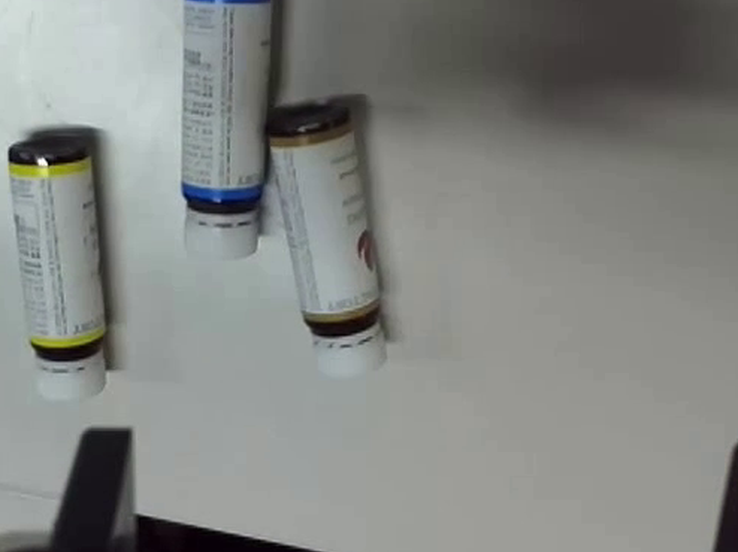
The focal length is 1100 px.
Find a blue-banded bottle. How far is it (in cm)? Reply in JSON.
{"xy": [227, 99], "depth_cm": 29.7}
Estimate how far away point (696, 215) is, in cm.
31.8
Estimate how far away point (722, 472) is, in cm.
34.9
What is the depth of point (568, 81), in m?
0.307
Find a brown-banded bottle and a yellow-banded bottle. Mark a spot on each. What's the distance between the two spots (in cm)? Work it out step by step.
Brown-banded bottle: pixel (332, 226), depth ≈ 30.8 cm
Yellow-banded bottle: pixel (59, 251), depth ≈ 31.9 cm
Difference in the image plane ≈ 7.9 cm
Depth difference = 31.9 - 30.8 = 1.1 cm
Total distance = sqrt(difference in the image plane^2 + depth difference^2) = sqrt(7.9^2 + 1.1^2) = 8.0 cm
